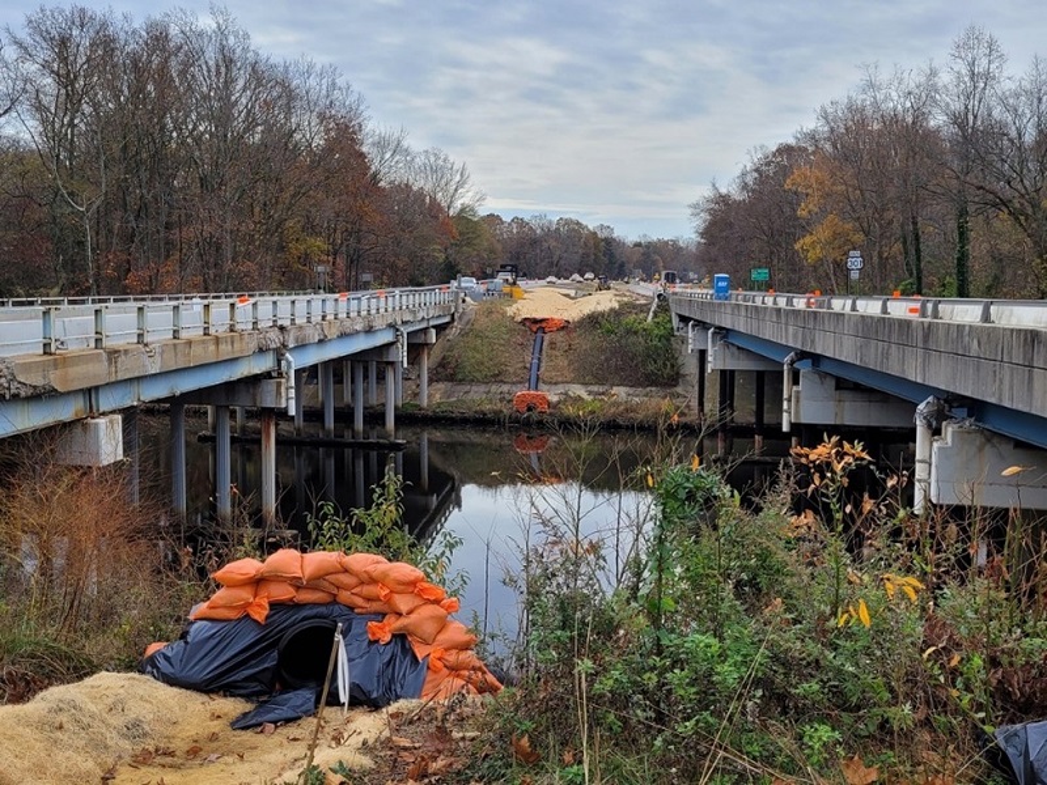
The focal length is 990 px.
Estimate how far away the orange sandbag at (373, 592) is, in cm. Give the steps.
Endpoints: (351, 590), (390, 595)
Real span: about 35.4 cm
Span in the image = sqrt((390 - 351)^2 + (595 - 590)^2) = 39 px
Depth = focal length * real span / span in the image = 990 * 35.4 / 39 = 898.6 cm
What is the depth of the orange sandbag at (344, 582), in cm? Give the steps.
Endpoints: (323, 577), (361, 584)
Real span: about 34.3 cm
Span in the image = sqrt((361 - 323)^2 + (584 - 577)^2) = 39 px
Depth = focal length * real span / span in the image = 990 * 34.3 / 39 = 870.7 cm
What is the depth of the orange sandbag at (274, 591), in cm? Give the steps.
Endpoints: (258, 590), (296, 593)
Real span: about 34.3 cm
Span in the image = sqrt((296 - 258)^2 + (593 - 590)^2) = 38 px
Depth = focal length * real span / span in the image = 990 * 34.3 / 38 = 893.6 cm
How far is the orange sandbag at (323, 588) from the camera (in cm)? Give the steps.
Endpoints: (306, 582), (338, 592)
Real span: about 29.6 cm
Span in the image = sqrt((338 - 306)^2 + (592 - 582)^2) = 34 px
Depth = focal length * real span / span in the image = 990 * 29.6 / 34 = 861.9 cm
